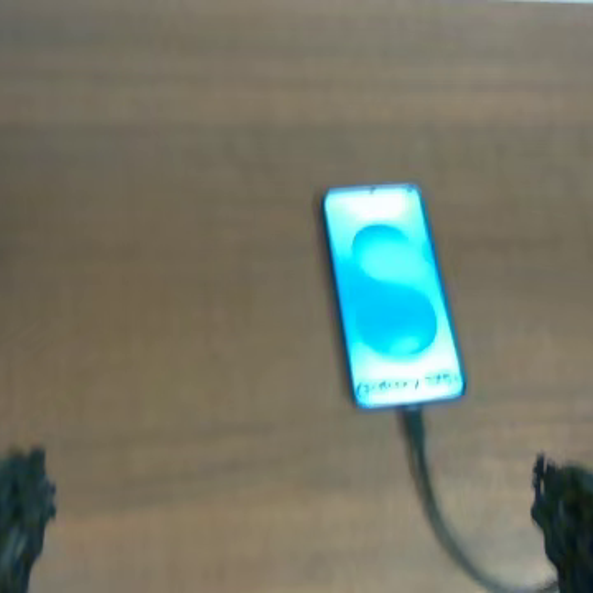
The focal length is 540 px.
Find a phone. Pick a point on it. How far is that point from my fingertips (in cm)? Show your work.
Where the fingertips would meet: at (299, 487), depth ≈ 9.5 cm
Phone: at (399, 343), depth ≈ 35.4 cm
Forward = object depth − fingertip depth = 35.4 − 9.5 = 25.9 cm
Right of the fingertips ≈ 6.3 cm
Down from the fingertips ≈ -0.4 cm
Straight-line distance = √(forward² + right² + down²) = √(25.9² + 6.3² + (-0.4)²) = 26.7 cm
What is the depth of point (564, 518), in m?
0.093
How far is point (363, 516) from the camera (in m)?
0.322
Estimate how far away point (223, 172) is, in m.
0.396
